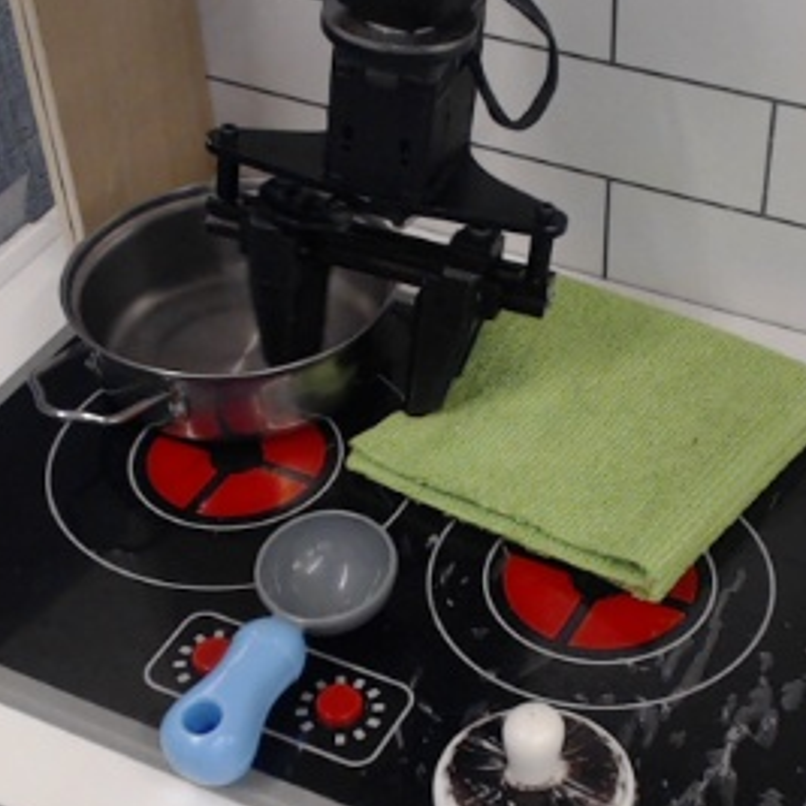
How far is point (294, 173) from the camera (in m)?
0.496
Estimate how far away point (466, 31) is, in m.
0.467
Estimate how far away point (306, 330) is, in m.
0.538
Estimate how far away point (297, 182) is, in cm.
51.3
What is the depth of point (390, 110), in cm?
47.5
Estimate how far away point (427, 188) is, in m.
0.491
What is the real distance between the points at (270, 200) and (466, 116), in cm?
5.9
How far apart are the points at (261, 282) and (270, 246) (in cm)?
1.2
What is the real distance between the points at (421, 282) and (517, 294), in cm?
2.8
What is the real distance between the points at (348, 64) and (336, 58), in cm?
0.3
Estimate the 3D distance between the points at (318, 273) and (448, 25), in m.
0.093
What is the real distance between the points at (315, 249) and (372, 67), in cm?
6.1
